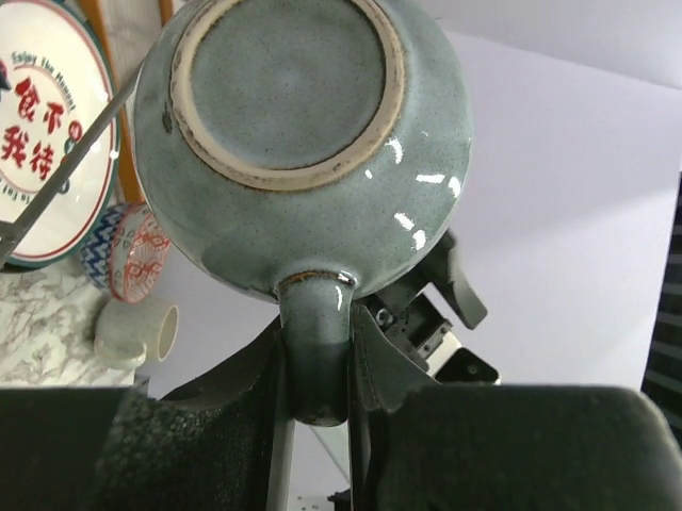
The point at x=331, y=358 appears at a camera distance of 10.7cm.
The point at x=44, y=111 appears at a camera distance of 32.9cm.
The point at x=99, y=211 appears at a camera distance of 40.5cm.
